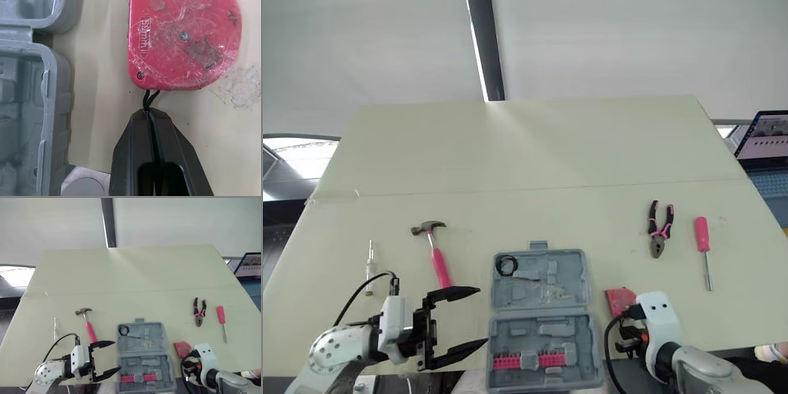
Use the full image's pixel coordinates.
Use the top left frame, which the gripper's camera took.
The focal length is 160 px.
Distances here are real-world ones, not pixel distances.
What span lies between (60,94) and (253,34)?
0.368 ft

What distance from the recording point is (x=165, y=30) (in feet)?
0.26

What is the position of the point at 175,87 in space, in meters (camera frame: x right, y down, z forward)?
(0.023, -0.005, 0.082)

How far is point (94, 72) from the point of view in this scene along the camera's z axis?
105 millimetres

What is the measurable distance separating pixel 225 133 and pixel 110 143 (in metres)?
0.07

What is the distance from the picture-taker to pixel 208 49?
75 millimetres

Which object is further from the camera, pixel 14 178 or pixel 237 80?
pixel 14 178

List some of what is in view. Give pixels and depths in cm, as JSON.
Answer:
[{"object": "red tape measure", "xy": [183, 43], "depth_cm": 7.9}]

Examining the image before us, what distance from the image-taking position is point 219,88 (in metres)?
0.09

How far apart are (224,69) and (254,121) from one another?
41 millimetres

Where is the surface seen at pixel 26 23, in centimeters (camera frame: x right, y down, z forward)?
(-6.1, -4.3, 9.2)

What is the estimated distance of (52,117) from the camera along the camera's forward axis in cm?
9.0

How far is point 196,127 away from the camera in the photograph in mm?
96

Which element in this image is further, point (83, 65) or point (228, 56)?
point (83, 65)

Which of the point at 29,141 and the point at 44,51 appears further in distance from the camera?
the point at 29,141

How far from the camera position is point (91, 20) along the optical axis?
104mm

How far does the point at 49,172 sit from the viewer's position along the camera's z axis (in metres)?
0.09

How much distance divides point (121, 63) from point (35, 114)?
0.07 meters
